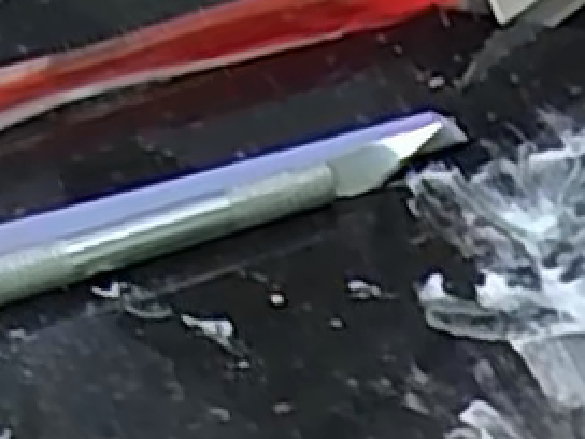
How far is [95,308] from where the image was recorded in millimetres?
226

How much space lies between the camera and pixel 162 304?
8.78 inches

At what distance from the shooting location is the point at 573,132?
0.837 feet

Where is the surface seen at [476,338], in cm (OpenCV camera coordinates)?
(2.9, 1.9, 21.3)

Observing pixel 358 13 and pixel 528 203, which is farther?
pixel 358 13

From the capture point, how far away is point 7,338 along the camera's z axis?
21.9 cm

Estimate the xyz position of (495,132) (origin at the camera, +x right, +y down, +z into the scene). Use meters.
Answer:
(0.038, -0.016, 0.256)

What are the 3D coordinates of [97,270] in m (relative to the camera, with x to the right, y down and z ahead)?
(-0.033, 0.009, 0.227)

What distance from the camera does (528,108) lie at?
26.3cm

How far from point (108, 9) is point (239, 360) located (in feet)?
0.42

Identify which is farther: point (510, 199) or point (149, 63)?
point (149, 63)

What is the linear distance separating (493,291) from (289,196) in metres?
0.04

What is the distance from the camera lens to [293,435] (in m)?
0.20

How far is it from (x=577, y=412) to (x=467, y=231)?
0.150 feet

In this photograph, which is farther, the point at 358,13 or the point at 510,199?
the point at 358,13

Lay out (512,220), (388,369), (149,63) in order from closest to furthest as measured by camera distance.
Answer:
(388,369) → (512,220) → (149,63)

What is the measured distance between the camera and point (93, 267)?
0.23 metres

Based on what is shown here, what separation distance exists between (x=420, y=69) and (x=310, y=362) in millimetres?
87

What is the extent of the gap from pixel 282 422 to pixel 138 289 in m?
0.04

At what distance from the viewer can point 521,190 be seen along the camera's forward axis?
0.796ft

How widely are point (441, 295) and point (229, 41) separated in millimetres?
84

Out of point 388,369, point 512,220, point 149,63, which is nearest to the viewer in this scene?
point 388,369

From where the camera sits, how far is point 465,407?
0.657ft
